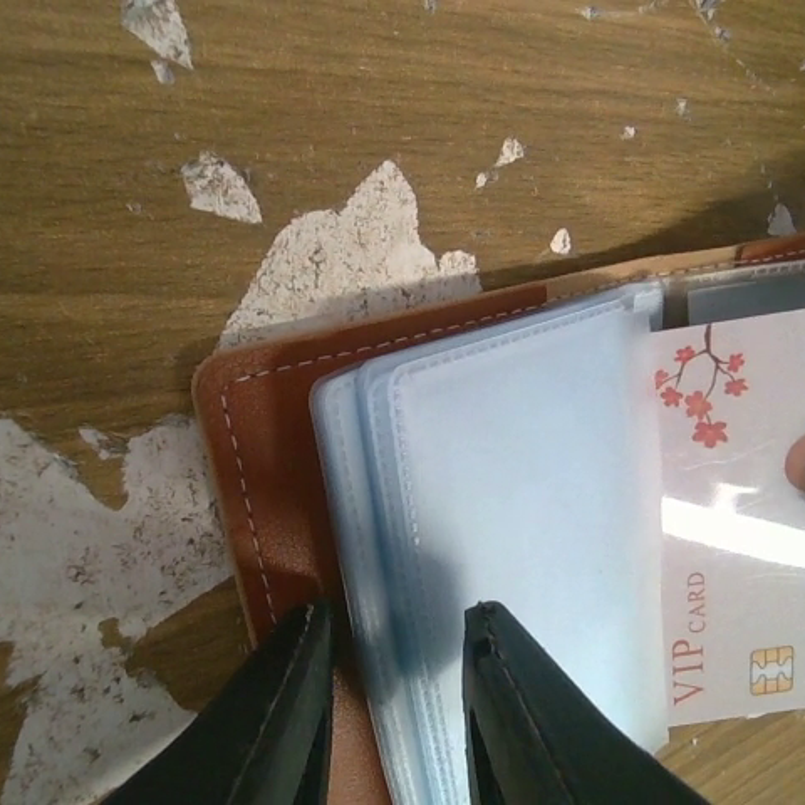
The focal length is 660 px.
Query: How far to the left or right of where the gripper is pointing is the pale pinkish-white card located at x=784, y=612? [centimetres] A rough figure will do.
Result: right: 8 centimetres
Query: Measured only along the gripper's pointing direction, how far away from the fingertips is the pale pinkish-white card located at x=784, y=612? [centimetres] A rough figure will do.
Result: 3 centimetres
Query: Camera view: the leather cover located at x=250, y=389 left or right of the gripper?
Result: left
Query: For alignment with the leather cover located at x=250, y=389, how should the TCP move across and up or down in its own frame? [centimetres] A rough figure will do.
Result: left: 2 centimetres, up: 4 centimetres
